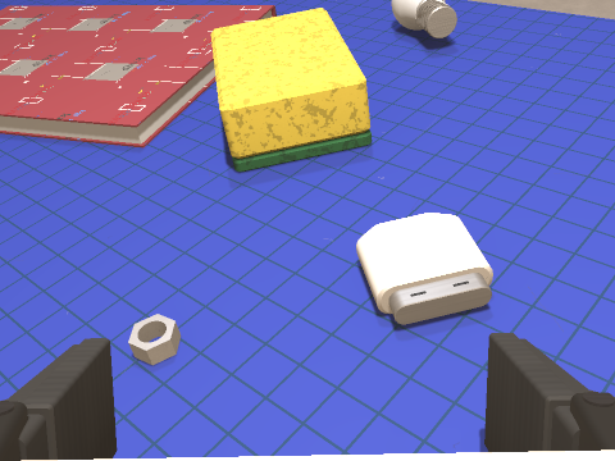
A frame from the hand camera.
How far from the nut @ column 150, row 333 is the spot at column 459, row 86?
About 7.3 inches.
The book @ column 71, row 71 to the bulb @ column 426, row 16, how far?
7.6 inches or so.
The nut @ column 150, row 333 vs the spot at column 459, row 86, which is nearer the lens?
The nut @ column 150, row 333 is closer to the camera.
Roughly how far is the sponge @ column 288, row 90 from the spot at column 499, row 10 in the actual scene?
Approximately 7.0 inches.
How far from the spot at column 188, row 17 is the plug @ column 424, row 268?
They're about 10.9 inches apart.
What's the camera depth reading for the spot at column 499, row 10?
It's 14.4 inches away.
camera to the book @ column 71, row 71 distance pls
It's 14.0 inches away.
